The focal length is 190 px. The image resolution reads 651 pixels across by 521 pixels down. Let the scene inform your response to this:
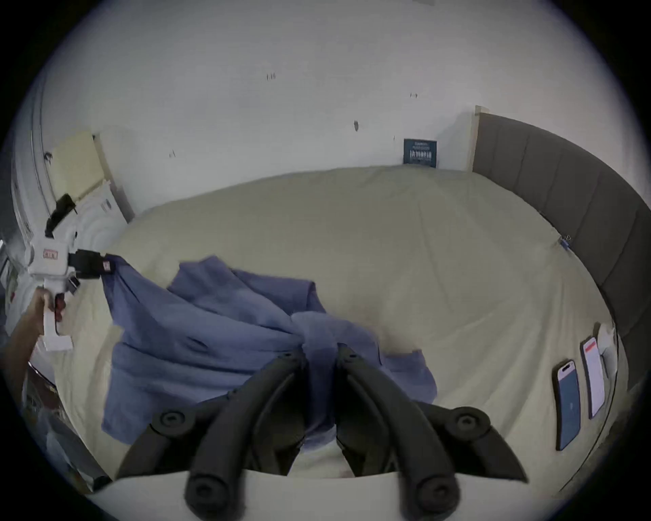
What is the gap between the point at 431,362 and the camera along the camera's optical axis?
0.622 feet

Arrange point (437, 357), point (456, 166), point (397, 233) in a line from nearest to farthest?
point (437, 357) < point (397, 233) < point (456, 166)

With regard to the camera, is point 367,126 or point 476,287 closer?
point 476,287

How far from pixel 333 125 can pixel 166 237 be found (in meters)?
0.79

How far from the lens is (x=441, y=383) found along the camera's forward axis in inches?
6.59

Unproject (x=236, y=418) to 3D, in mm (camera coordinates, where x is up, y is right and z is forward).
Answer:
(-49, -28, 42)

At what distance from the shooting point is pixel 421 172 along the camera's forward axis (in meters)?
0.67

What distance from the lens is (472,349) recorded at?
18.5 centimetres

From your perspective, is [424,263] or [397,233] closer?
[424,263]

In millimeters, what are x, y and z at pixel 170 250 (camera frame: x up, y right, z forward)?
(29, -447, 438)

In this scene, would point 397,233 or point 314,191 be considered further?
point 314,191

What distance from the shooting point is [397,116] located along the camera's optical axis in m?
0.66

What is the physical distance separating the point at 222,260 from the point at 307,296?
0.22 metres

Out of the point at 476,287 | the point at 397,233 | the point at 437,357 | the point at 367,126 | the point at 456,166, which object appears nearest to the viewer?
the point at 437,357

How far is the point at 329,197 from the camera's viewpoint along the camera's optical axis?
1.758ft

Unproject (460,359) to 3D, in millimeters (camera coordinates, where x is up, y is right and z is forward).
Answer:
(-122, 168, 182)

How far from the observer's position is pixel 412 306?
24.9cm

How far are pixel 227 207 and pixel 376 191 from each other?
49.9 centimetres

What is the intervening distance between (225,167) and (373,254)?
0.89m

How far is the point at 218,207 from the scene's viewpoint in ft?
2.02

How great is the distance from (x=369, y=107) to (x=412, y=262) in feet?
2.44

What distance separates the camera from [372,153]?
30.95 inches

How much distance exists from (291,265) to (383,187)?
405 mm
